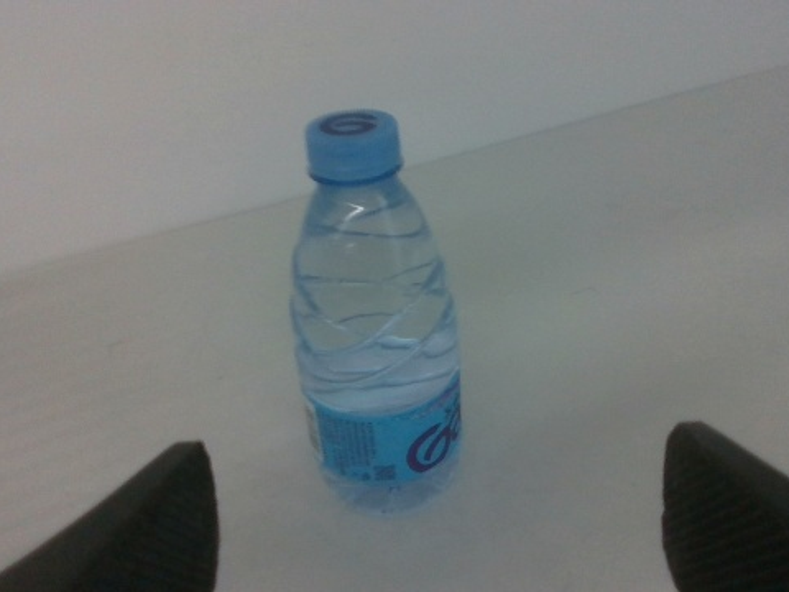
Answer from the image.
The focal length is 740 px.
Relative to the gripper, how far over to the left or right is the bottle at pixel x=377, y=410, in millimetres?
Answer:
Left 19 mm.
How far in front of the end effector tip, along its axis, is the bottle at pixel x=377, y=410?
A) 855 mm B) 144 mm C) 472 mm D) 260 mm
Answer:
B
